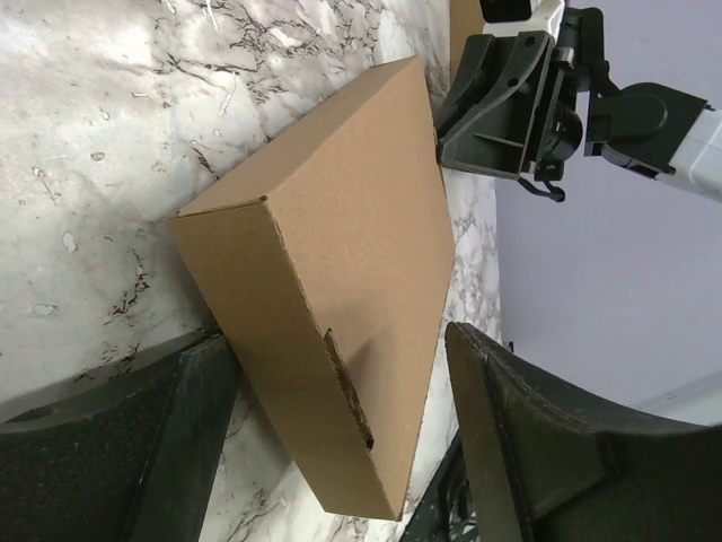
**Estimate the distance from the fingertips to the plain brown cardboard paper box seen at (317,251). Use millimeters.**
about 38 mm

